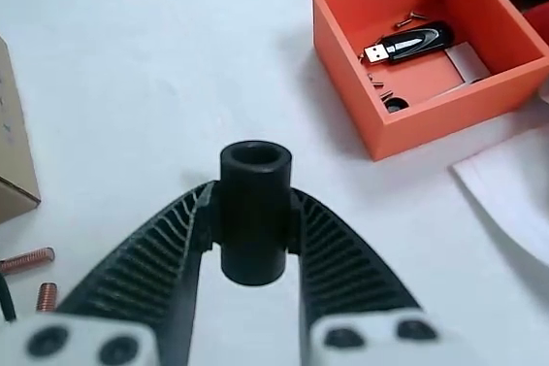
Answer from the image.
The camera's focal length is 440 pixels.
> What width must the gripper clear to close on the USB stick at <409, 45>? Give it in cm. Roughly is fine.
around 2cm
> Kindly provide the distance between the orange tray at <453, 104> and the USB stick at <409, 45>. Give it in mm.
around 71mm
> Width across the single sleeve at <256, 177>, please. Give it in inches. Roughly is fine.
around 1in
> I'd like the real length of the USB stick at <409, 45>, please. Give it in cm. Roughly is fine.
around 6cm
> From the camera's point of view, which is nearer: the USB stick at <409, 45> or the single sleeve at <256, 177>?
the single sleeve
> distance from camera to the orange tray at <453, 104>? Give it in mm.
around 235mm
